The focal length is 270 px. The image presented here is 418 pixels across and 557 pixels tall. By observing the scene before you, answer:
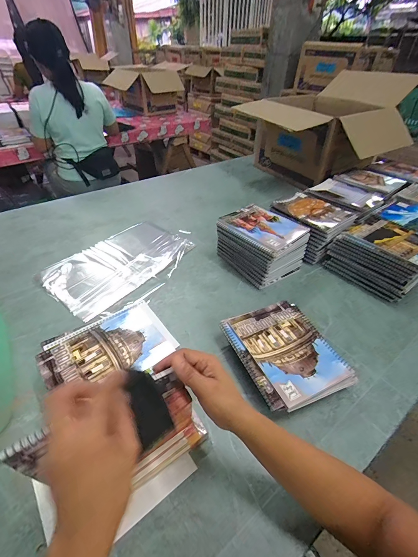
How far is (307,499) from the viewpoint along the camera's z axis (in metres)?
0.313

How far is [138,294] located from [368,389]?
1.757 ft

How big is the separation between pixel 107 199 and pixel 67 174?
0.734 meters

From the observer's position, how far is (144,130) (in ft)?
7.118

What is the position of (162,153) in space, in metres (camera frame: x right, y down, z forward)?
(-0.460, -1.242, 2.667)

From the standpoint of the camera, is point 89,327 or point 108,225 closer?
point 89,327

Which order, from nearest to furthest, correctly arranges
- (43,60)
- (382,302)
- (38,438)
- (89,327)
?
(38,438)
(89,327)
(382,302)
(43,60)

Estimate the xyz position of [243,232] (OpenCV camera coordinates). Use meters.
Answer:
(0.089, -0.118, 0.690)

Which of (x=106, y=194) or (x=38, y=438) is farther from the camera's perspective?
(x=106, y=194)

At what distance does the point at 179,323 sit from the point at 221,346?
0.365 ft

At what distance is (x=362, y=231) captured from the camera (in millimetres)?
702

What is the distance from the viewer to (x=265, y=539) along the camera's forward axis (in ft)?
1.151

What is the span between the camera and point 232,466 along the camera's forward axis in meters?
0.406

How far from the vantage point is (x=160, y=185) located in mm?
1221

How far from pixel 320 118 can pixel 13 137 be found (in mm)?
1937

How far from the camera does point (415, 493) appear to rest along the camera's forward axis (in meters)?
1.184

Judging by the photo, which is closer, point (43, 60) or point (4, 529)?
point (4, 529)

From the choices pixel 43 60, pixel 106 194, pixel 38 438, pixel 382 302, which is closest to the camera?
pixel 38 438

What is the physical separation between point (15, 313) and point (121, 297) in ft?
0.792

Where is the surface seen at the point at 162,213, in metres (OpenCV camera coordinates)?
(-0.177, -0.247, 1.024)

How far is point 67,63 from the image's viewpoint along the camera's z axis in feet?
4.541

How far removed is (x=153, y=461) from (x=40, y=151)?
6.394ft

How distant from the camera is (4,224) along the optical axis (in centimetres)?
98.2
